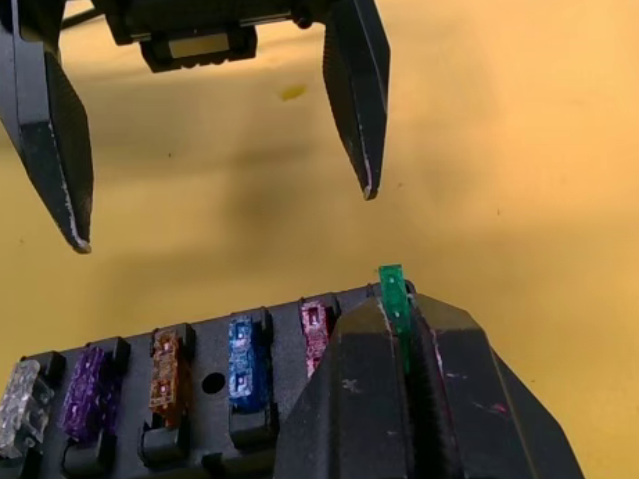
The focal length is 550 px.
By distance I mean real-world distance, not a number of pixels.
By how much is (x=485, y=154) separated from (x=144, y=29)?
0.118 m

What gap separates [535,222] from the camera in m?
0.165

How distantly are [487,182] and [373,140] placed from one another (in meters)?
0.059

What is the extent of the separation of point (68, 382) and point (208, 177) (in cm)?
10.5

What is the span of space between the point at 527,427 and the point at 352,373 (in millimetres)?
22

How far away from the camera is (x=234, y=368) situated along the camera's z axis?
0.361ft

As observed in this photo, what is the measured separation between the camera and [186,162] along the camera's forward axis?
21.8 cm

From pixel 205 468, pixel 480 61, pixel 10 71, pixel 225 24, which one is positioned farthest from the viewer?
pixel 480 61

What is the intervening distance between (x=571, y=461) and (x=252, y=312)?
0.257ft

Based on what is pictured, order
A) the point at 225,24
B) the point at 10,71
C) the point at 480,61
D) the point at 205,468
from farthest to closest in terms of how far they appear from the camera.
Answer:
1. the point at 480,61
2. the point at 225,24
3. the point at 10,71
4. the point at 205,468

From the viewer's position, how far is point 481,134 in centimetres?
19.9

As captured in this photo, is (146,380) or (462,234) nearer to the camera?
(146,380)

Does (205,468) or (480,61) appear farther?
(480,61)

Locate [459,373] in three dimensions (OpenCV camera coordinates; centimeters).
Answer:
(1.8, 1.7, 6.8)

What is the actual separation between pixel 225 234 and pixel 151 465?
0.093m

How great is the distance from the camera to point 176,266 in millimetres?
178

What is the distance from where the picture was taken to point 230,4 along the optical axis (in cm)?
16.6

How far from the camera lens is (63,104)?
0.141 m

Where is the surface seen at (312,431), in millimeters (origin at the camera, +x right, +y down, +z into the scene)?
(-1, 23, 63)

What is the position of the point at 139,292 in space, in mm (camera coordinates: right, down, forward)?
(-57, 17, 173)

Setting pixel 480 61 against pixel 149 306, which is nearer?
pixel 149 306

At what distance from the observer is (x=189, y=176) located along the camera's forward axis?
21.2cm

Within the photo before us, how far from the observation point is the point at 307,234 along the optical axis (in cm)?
17.8
